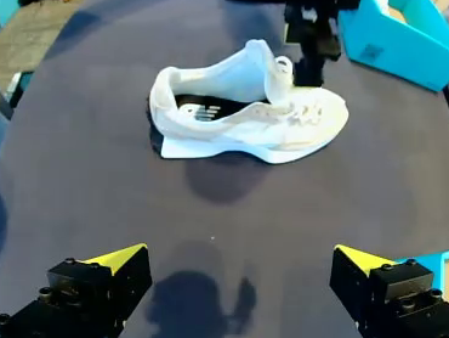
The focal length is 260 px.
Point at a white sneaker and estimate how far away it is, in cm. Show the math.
Position in the image: (212, 97)
Endpoints: (234, 54), (260, 158)
Span in the image = √((260 − 234)² + (158 − 54)²) = 107 px
Real span ≈ 14.3 cm
Distance = focal length × real span / span in the image = 260 × 14.3 / 107 = 34.7 cm
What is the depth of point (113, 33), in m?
0.43
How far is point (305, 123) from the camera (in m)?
0.33
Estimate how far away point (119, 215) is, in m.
0.31
